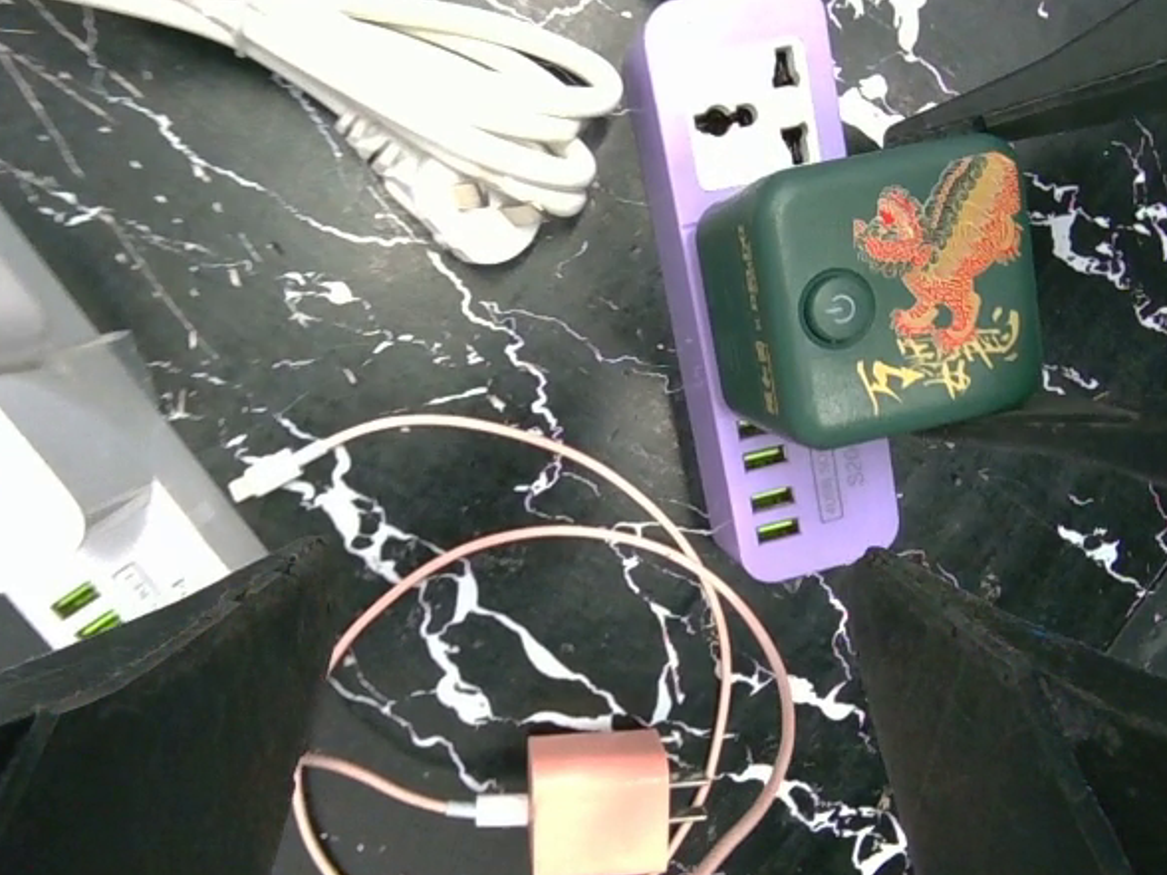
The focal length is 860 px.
1. Quick check: is the dark green adapter more than 3.5 centimeters wide?
Yes.
2. As seen in the frame, should the purple power strip be carried up or down to reach the dark green adapter?
up
